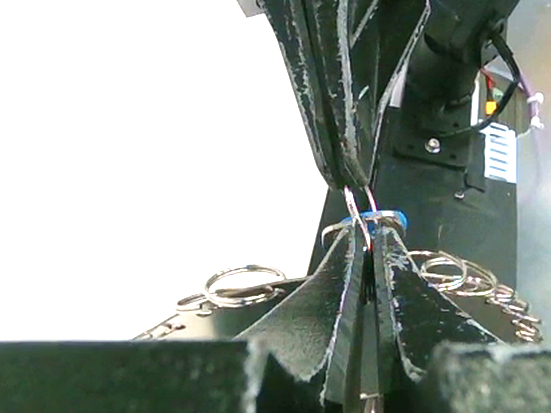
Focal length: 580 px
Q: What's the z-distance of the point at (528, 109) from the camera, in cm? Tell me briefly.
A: The depth of the point at (528, 109) is 55.0 cm.
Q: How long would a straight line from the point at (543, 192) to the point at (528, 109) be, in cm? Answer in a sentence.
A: Measured in 3D, the distance from the point at (543, 192) to the point at (528, 109) is 10.2 cm.
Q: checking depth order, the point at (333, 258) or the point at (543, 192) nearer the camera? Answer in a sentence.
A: Between the point at (333, 258) and the point at (543, 192), the lens is nearest to the point at (333, 258).
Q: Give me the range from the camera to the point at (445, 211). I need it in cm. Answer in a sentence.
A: The distance from the camera to the point at (445, 211) is 48.0 cm.
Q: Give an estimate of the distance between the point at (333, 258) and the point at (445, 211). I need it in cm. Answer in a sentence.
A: In the real scene, the point at (333, 258) and the point at (445, 211) are separated by 38.5 cm, point to point.
